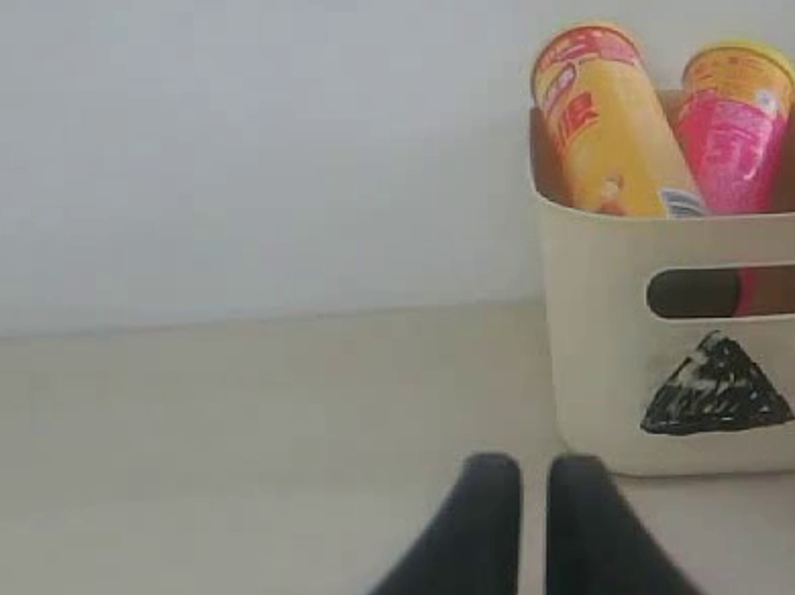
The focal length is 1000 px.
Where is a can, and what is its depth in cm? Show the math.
Pixel: (604, 115)
Opposite edges: (557, 154), (662, 110)
Span in the image = sqrt((662 - 557)^2 + (154 - 110)^2) = 114 px
Actual span ≈ 6.2 cm
Depth = focal length * actual span / span in the image = 1000 * 6.2 / 114 = 54.4 cm
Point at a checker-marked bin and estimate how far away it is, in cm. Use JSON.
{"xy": [659, 394], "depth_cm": 47.3}
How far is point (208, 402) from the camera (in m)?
0.602
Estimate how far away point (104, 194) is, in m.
0.639
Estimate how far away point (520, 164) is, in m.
0.654
